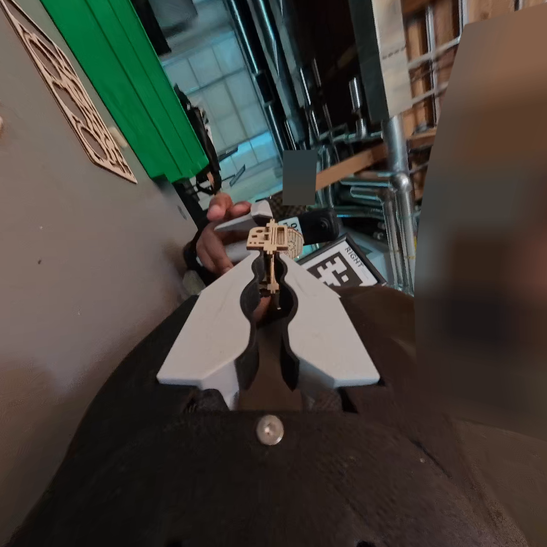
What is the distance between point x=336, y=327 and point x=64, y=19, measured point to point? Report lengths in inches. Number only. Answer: 19.9
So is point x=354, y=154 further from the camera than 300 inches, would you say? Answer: No
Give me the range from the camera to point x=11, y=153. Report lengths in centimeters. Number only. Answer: 13.5
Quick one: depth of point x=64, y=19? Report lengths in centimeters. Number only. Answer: 29.8
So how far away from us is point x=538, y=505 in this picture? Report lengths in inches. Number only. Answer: 5.6
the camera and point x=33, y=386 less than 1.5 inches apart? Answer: No
